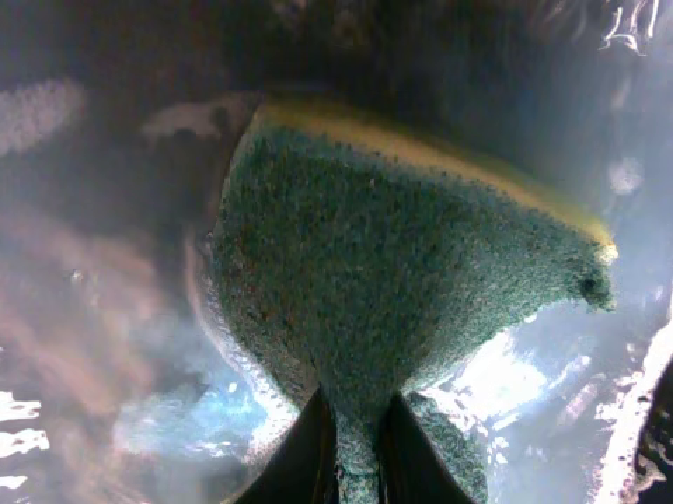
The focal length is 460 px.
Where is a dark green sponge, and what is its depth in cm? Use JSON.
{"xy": [396, 249], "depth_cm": 8.2}
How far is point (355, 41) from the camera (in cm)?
7.4
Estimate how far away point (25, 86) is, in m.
0.071
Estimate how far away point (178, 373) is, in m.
0.099
